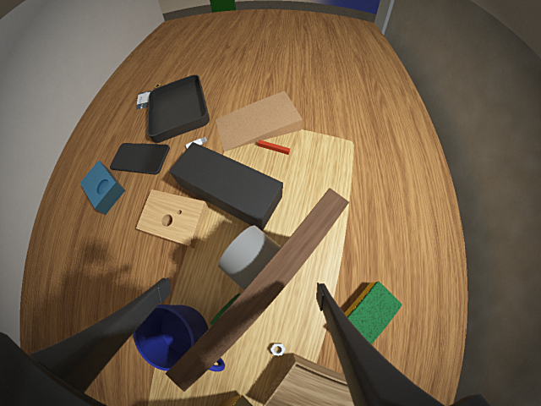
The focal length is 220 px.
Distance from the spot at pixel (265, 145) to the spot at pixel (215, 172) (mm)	127 mm
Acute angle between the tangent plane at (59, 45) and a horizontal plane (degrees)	90 deg
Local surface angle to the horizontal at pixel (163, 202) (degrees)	0 deg
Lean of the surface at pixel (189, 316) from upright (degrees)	2 deg
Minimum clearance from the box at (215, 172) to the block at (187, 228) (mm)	6 mm
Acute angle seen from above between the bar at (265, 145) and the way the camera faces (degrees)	67 deg
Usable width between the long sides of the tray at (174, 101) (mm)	142 mm
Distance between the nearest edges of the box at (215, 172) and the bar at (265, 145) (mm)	78 mm
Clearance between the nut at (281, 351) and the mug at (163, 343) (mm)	72 mm
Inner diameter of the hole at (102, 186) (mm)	36 mm
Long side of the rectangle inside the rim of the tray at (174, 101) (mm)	189 mm
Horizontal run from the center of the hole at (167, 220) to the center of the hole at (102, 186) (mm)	183 mm
